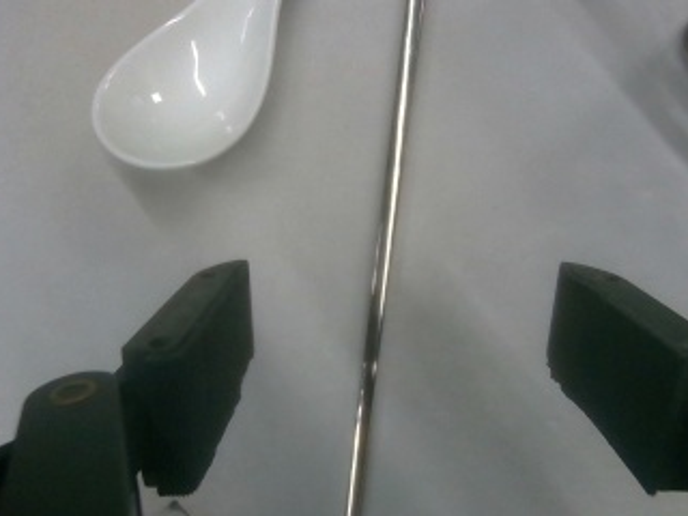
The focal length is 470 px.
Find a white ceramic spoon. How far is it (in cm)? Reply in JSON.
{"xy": [179, 91], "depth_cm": 13.1}
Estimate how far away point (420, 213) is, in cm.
14.4
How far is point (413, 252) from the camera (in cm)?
14.3
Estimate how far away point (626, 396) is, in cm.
7.4
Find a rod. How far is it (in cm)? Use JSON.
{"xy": [353, 478], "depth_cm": 13.7}
